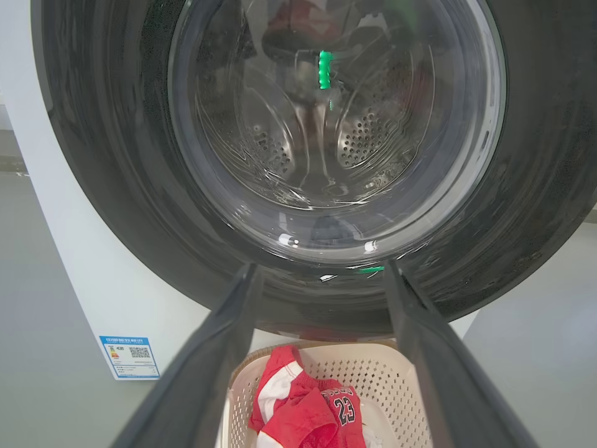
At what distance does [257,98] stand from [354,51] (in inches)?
4.08

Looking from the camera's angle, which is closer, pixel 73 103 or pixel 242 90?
pixel 73 103

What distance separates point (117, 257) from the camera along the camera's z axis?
358 mm

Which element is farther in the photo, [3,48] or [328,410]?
[328,410]

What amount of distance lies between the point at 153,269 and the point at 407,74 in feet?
1.072

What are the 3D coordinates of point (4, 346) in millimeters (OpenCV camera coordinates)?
(-502, 210, 551)

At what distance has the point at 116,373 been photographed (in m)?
0.493

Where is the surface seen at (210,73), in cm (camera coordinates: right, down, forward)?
(-7.9, -13.6, 28.0)

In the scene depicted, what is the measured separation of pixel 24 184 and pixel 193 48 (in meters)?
0.980

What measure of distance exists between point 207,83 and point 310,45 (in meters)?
0.100

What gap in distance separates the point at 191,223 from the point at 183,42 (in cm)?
16.3

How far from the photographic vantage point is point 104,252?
0.354m

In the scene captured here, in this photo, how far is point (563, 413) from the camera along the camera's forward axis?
1.620 feet

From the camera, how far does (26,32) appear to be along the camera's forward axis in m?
0.232

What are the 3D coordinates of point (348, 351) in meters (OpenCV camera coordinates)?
(0.079, 0.199, 0.473)

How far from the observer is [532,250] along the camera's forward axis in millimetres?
280

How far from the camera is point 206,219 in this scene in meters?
0.328

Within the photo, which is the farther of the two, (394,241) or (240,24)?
(394,241)

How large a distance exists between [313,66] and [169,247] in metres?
0.228

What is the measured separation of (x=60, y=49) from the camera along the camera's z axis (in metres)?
0.213

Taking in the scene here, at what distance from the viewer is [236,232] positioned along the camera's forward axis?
1.124 ft
